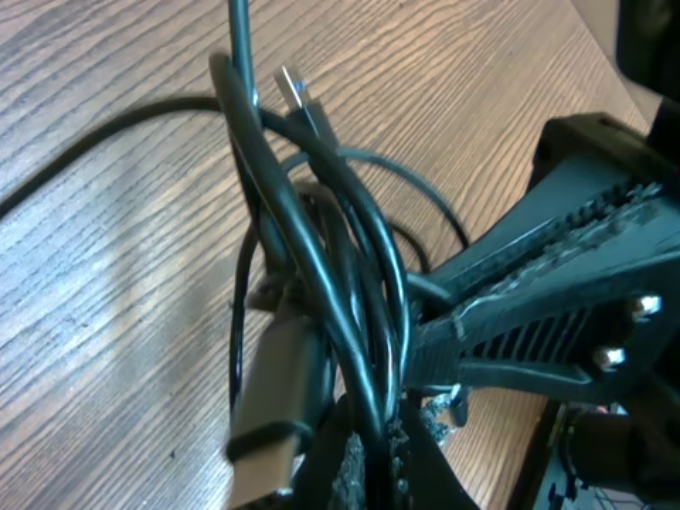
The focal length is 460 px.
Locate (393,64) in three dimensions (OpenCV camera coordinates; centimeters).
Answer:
(4.9, -17.5, 42.0)

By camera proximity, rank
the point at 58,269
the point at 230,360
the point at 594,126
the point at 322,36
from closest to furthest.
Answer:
the point at 594,126
the point at 58,269
the point at 230,360
the point at 322,36

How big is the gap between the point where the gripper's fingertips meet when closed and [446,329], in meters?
0.027

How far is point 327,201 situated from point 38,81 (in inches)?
10.01

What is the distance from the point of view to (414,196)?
15.71 inches

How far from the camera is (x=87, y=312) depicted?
0.262 meters

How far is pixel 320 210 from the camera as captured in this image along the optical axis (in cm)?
10.3

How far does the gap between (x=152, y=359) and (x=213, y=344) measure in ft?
0.113

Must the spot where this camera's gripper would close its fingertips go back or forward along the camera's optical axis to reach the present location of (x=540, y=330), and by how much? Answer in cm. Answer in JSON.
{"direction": "forward", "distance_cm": 2.1}

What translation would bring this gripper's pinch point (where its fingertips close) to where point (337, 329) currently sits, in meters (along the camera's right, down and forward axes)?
(-0.008, -0.020, -0.011)

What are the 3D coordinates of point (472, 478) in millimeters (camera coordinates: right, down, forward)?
(109, 183, 367)

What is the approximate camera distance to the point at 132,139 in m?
0.294

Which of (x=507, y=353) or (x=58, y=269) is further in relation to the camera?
(x=58, y=269)

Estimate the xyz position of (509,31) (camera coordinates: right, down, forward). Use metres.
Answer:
(0.202, -0.267, 0.531)

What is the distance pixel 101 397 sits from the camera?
25.6cm

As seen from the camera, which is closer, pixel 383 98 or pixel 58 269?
pixel 58 269

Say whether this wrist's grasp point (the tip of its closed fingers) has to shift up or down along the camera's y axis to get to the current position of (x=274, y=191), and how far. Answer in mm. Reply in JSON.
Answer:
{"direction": "up", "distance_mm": 46}

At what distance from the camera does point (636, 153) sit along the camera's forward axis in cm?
12.5

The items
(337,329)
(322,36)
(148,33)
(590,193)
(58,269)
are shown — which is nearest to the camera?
(337,329)

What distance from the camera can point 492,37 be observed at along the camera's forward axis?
51.1 cm

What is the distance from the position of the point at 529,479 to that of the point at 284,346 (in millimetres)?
398

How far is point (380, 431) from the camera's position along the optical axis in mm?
78

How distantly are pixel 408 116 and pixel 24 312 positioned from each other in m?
0.319

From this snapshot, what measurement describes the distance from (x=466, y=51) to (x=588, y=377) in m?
0.442

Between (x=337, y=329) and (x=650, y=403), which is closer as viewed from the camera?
(x=337, y=329)

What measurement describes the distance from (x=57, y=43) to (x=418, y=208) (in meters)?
0.273

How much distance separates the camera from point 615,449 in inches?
13.44
